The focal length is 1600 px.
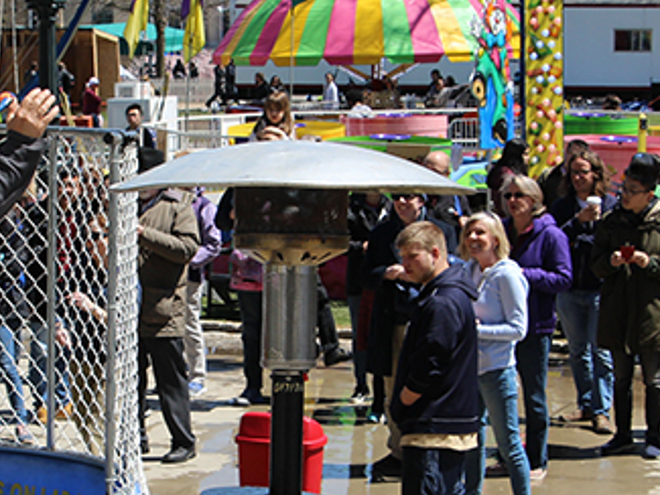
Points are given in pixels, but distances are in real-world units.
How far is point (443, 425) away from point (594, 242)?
12.1 ft

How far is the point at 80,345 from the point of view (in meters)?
7.44

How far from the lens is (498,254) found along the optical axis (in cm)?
824

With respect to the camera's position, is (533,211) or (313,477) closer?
(313,477)

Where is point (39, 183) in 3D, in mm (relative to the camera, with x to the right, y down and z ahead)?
(-1450, -320, 7928)

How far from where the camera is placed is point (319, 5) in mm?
35769

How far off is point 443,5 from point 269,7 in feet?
16.1

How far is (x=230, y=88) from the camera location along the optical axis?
47.4 m

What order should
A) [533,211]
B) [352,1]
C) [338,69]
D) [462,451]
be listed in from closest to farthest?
[462,451] < [533,211] < [352,1] < [338,69]

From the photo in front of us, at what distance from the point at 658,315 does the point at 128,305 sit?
4233 mm

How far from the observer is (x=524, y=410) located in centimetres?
1057

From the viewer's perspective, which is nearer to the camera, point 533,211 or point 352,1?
point 533,211

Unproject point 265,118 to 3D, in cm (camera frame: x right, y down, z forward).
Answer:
(-50, -98, 1220)

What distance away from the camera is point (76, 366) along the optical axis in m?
7.68

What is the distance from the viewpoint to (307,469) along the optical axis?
7159 millimetres

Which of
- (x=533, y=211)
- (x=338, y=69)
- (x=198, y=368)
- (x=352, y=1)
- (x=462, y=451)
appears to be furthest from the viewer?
(x=338, y=69)

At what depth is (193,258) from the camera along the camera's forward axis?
9.67 m

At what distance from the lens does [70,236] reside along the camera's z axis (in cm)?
747

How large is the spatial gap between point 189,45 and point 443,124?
486cm

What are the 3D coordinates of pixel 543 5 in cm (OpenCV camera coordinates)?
(254, -290, 1943)

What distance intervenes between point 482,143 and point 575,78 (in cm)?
2430

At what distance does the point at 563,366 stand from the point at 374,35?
22139mm

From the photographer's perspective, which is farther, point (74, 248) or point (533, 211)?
point (533, 211)
